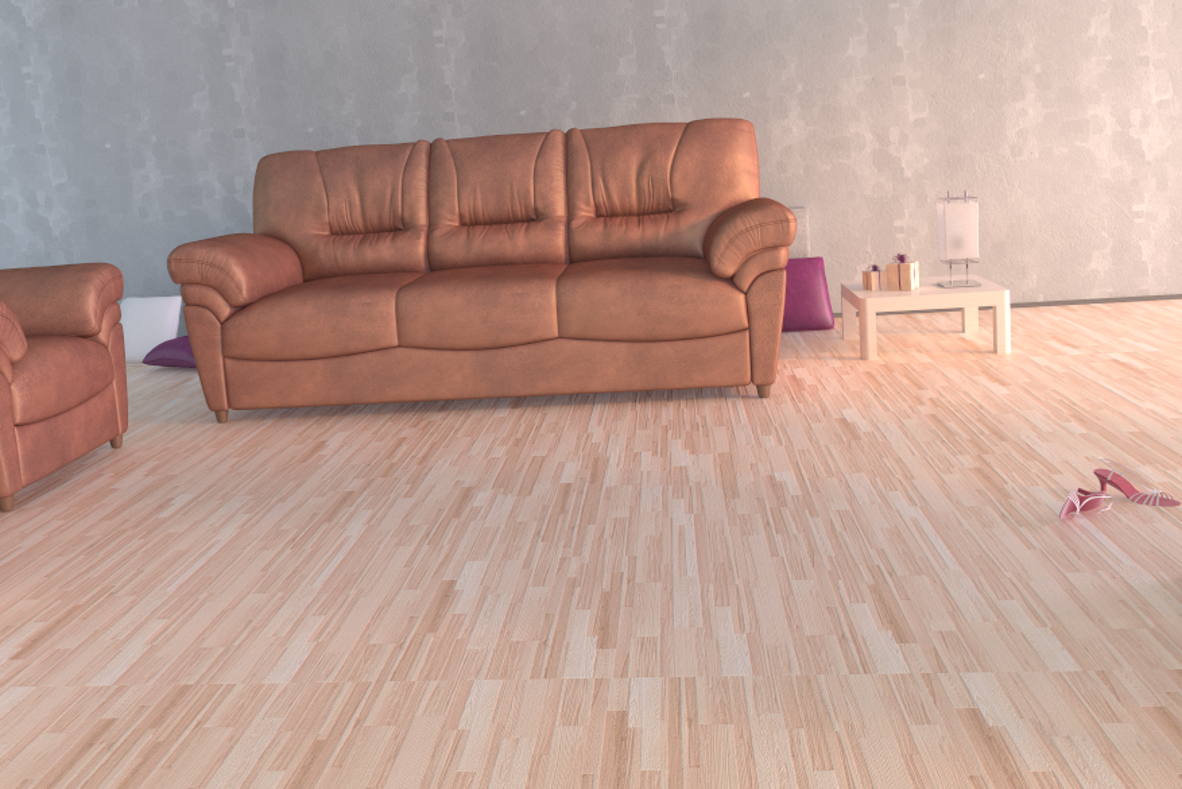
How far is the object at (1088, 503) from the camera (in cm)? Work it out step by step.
Opposite edges: (1060, 511), (1111, 499)
Real size ≈ 11.6 cm
Size in pixels = √((1111 − 1060)² + (511 − 499)²) = 52 px
Focal length ≈ 1200 px
Distance from the camera = focal length × real size / size in pixels = 1200 × 11.6 / 52 = 267.7 cm
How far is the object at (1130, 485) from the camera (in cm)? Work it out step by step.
Opposite edges: (1099, 457), (1179, 504)
Real size ≈ 21.2 cm
Size in pixels = √((1179 − 1099)² + (504 − 457)²) = 93 px
Distance from the camera = focal length × real size / size in pixels = 1200 × 21.2 / 93 = 273.5 cm
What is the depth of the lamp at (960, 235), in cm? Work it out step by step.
Opposite edges: (958, 197), (958, 286)
Real size ≈ 34.7 cm
Size in pixels = 286 − 197 = 89 px
Distance from the camera = focal length × real size / size in pixels = 1200 × 34.7 / 89 = 467.9 cm
